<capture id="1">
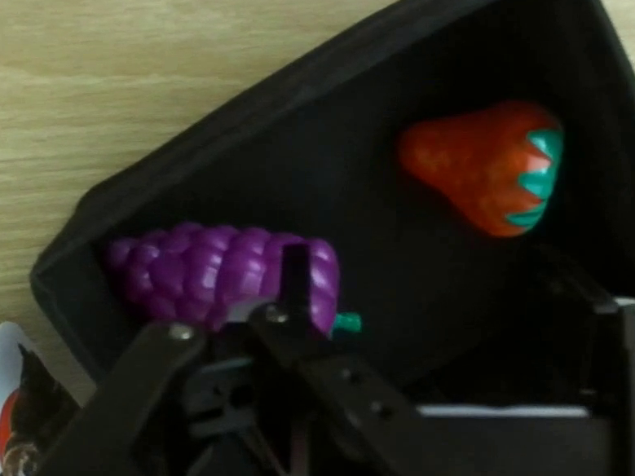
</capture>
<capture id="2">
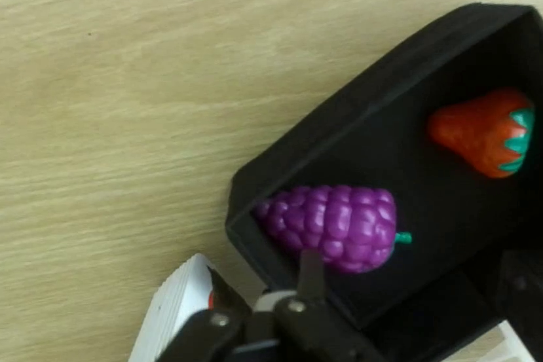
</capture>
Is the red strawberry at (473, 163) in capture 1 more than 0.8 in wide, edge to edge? yes
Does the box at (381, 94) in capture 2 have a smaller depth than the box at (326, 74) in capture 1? no
